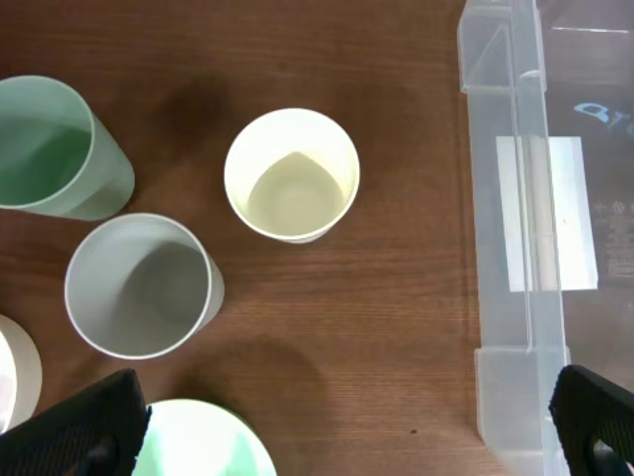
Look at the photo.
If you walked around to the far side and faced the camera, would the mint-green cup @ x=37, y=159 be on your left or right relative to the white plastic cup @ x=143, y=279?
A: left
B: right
B: right
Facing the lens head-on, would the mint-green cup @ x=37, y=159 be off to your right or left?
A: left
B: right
B: right
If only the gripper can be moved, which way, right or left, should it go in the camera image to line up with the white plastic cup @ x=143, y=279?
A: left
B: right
A: left
